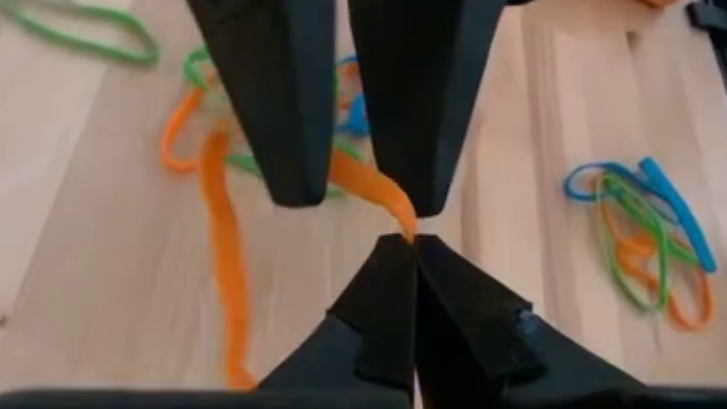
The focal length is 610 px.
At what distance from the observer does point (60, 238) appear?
237 mm

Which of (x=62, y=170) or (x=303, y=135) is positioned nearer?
(x=303, y=135)

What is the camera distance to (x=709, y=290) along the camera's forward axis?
14.13 inches

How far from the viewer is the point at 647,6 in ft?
1.55

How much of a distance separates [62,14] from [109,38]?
2.4 centimetres

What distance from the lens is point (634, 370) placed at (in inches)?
12.43

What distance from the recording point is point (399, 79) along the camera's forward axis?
128 mm

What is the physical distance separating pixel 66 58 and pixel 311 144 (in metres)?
0.22

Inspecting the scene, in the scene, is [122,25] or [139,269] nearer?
[139,269]

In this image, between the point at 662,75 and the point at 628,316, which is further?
the point at 662,75

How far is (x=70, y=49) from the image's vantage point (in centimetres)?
27.3

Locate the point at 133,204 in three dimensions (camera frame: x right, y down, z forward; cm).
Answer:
(-9.7, 0.0, 25.4)

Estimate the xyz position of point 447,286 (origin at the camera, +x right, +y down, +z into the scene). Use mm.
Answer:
(11, 11, 84)

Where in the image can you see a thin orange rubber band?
(225, 266)

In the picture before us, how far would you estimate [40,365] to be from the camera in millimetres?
217

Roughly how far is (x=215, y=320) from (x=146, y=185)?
6.6cm

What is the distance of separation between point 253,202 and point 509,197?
0.14 metres

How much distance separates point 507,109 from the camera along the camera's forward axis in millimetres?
364
